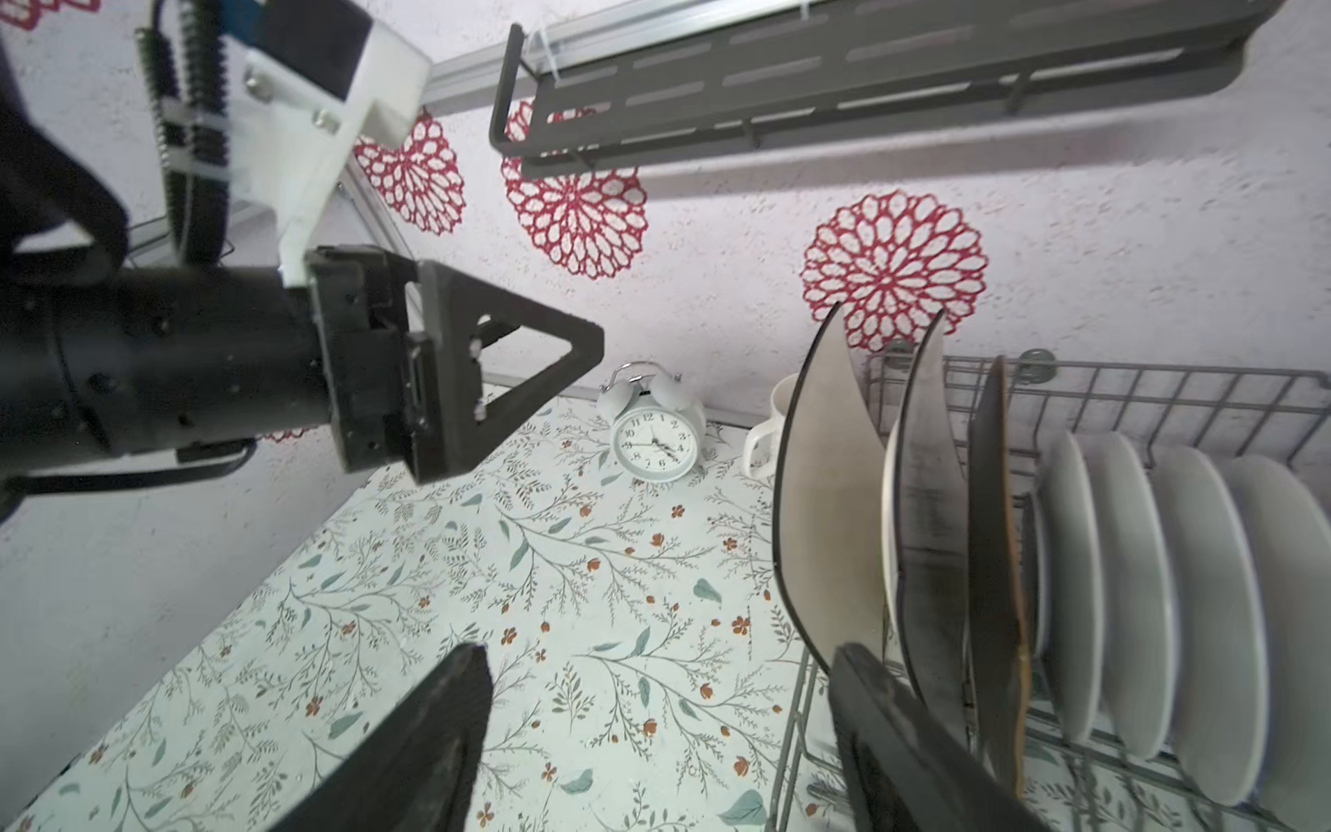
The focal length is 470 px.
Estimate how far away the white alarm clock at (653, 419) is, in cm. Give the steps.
Actual size ≈ 10.8 cm
Edge pixels: (611, 435), (701, 403)
Apparent size = √((701 - 611)² + (435 - 403)²) = 96 px
Depth = focal length × actual size / apparent size = 470 × 10.8 / 96 = 52.9 cm
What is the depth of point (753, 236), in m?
0.505
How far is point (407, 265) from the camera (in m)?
0.168
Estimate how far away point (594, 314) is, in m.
0.682
